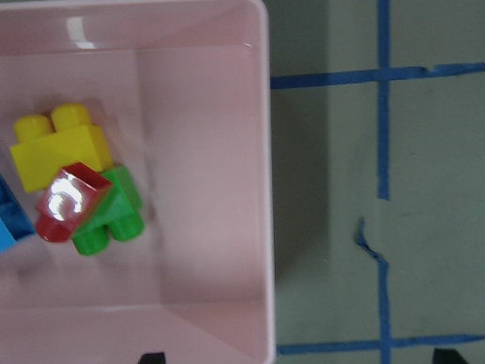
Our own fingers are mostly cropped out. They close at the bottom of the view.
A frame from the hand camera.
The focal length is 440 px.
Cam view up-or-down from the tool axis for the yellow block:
up
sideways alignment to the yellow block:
left: 18.1 cm
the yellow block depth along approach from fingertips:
18.8 cm
